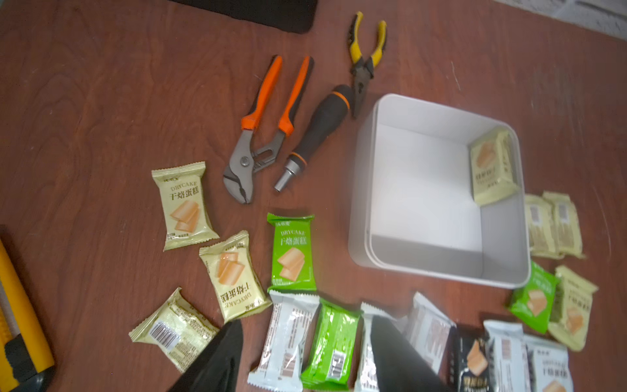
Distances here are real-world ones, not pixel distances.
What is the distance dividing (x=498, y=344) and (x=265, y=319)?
271 mm

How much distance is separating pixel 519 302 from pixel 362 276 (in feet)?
0.648

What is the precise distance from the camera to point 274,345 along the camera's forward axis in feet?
0.715

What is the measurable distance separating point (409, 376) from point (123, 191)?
0.298 m

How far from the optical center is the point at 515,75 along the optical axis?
376mm

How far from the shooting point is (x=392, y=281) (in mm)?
262

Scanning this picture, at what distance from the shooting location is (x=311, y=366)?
0.223 meters

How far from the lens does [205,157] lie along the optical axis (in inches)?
10.30

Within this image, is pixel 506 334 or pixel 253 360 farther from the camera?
pixel 506 334

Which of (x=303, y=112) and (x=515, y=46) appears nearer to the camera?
(x=303, y=112)

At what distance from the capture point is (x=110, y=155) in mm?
246

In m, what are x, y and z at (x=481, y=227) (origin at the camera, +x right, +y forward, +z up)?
(0.232, 0.294, -0.034)

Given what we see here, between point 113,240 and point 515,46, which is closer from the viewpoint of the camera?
point 113,240

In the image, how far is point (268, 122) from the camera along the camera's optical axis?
283 millimetres

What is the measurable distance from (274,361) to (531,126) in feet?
1.606

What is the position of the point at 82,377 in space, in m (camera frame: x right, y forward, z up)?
(-0.211, 0.202, -0.154)

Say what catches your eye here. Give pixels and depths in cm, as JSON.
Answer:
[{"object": "screwdriver", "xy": [318, 132], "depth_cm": 26.3}]

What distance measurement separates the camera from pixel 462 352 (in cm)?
24.1
